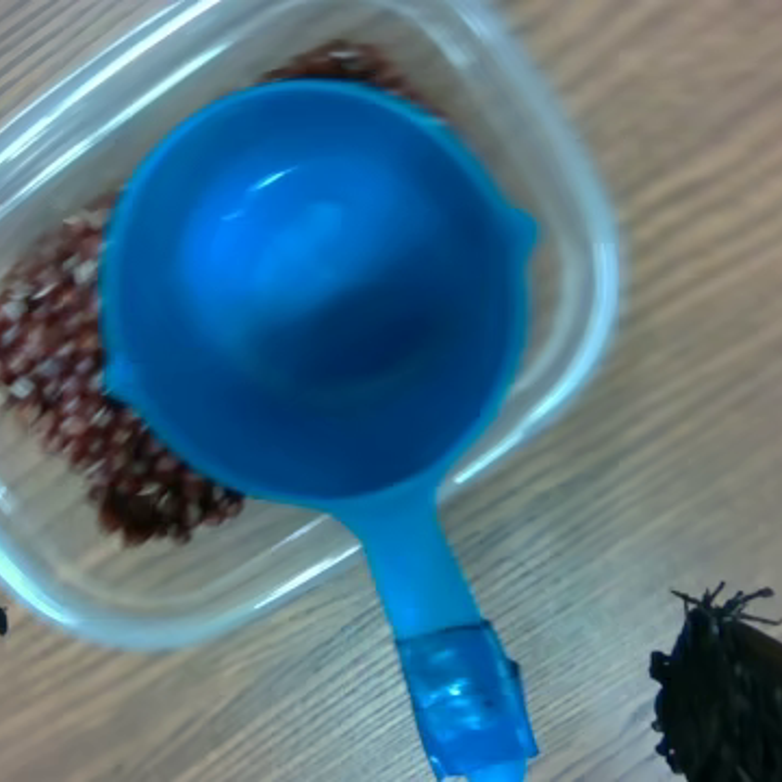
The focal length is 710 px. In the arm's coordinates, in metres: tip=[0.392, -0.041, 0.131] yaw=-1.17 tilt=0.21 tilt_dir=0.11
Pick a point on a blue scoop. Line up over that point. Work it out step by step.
Blue scoop: at (313, 294)
Going straight down, the gripper lands at: (318, 484)
Error right in the picture ≈ -0.001 m
Error up in the picture ≈ 0.037 m
Picture right, in the arm's axes = (cos(yaw), sin(yaw)) = (cos(-1.17), sin(-1.17)) = (0.390, -0.921)
Picture up, in the arm's axes = (-sin(yaw), cos(yaw)) = (0.921, 0.390)
Move = error right * picture right + error up * picture up = -0.001 * (0.390, -0.921) + 0.037 * (0.921, 0.390) = (0.034, 0.015) m
New position = tip + move = (0.392, -0.041) + (0.034, 0.015) = (0.426, -0.026) m
Distance to move = sqrt(0.034^2 + 0.015^2) = 0.037 m
Lined up before the move (within 0.02 m)? 0.037 >= 0.02, so no
